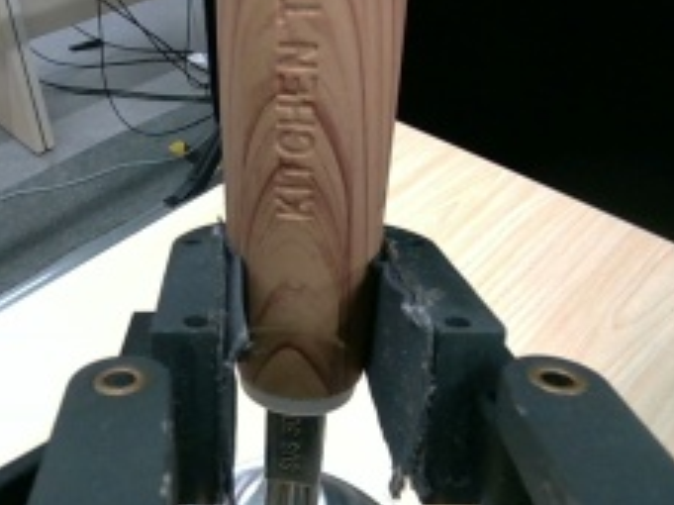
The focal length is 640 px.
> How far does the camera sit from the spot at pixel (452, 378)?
80 millimeters.
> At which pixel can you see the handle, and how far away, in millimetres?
(316, 126), 87 millimeters
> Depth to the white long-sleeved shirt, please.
Not in view.
